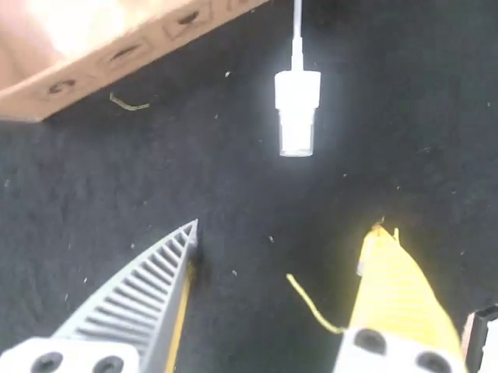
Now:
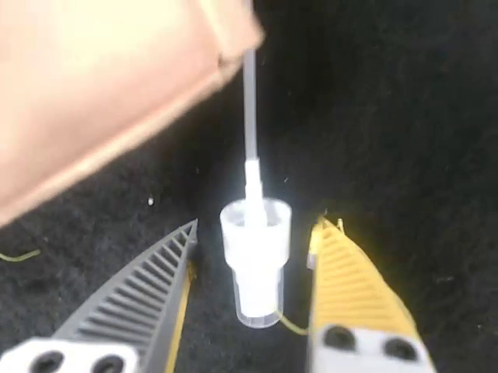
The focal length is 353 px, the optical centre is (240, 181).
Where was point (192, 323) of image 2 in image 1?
[246, 181]
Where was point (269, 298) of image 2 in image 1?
[307, 133]
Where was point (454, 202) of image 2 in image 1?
[426, 97]
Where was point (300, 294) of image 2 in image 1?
[323, 161]
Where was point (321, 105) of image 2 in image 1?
[339, 28]
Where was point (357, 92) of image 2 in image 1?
[361, 21]
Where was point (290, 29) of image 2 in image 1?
out of view
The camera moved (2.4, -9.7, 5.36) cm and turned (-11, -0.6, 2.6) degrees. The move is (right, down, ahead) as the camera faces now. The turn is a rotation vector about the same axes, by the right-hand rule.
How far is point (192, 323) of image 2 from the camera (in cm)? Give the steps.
Match in image 1: (246, 181)
Lens distortion: small
Without the rotation = (246, 181) rotated by (11, 0.6, -2.6) degrees = (248, 112)
Disparity in y = 112 − 323 = -211 px
Pixels from centre = 112 − 181 = -69 px
Depth = (focal length × move down − pixels from centre × move ahead) / disparity = (353 × (-9.7) − (-69) × 5.36) / (-211) = (-3424.1 − (-369.84)) / (-211) = -3054.26 / (-211) = 14.5 cm
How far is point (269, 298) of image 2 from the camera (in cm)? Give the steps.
Match in image 1: (307, 133)
Lens distortion: small
Without the rotation = (307, 133) rotated by (11, 0.6, -2.6) degrees = (310, 58)
Disparity in y = 58 − 298 = -240 px
Pixels from centre = 58 − 181 = -123 px
Depth = (focal length × move down − pixels from centre × move ahead) / disparity = (353 × (-9.7) − (-123) × 5.36) / (-240) = (-3424.1 − (-659.28)) / (-240) = -2764.82 / (-240) = 11.5 cm
